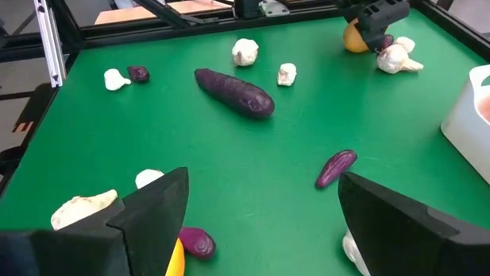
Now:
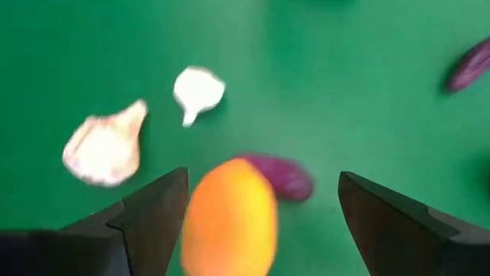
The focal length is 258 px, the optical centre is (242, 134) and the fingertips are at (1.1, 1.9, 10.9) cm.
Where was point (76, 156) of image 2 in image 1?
[60, 216]
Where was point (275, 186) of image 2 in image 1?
[186, 245]
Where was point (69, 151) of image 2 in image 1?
[57, 213]
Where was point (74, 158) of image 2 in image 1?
[58, 218]
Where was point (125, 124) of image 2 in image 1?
[99, 201]
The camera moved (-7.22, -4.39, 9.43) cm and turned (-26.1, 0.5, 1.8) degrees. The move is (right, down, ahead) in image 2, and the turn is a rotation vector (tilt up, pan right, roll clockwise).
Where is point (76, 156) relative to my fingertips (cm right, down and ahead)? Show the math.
Match in image 1: (60, 216)
Lens distortion: small
Without the rotation = (60, 216) rotated by (26.1, -0.5, -1.8) degrees = (65, 101)
Parallax in y = 101 − 156 = -55 px
Pixels from centre = 101 − 134 = -33 px
Depth = (focal length × move down − pixels from centre × move ahead) / parallax = (258 × (-4.39) − (-33) × 9.43) / (-55) = (-1132.62 − (-311.19)) / (-55) = -821.43 / (-55) = 14.9 cm
Right of the camera = (x − centre x) × depth / focal length = (76 − 242) × 14.9 / 258 = -9.6 cm
Down from the camera = (y − centre y) × depth / focal length = (156 − 134) × 14.9 / 258 = 1.3 cm
Offset = (right, down, depth) − fingertips = (-9.6, 1.3, 14.9) − (1.1, 1.9, 10.9) = (-10.7, -0.6, 4.0) cm
Would closing now pinch that exact spot? no
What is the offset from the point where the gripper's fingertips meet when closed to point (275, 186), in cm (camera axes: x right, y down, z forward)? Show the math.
Match in image 1: (186, 245)
Lens distortion: small
Without the rotation = (186, 245) rotated by (26.1, -0.5, -1.8) degrees = (190, 123)
Parallax in x = 190 − 275 = -85 px
Pixels from centre = 190 − 242 = -52 px
Depth = (focal length × move right − pixels from centre × move ahead) / parallax = (258 × (-7.22) − (-52) × 9.43) / (-85) = (-1862.76 − (-490.36)) / (-85) = -1372.4 / (-85) = 16.1 cm
Right of the camera = (x − centre x) × depth / focal length = (275 − 242) × 16.1 / 258 = 2.1 cm
Down from the camera = (y − centre y) × depth / focal length = (186 − 134) × 16.1 / 258 = 3.2 cm
Offset = (right, down, depth) − fingertips = (2.1, 3.2, 16.1) − (1.1, 1.9, 10.9) = (1.0, 1.3, 5.2) cm
Would closing now pinch that exact spot? no
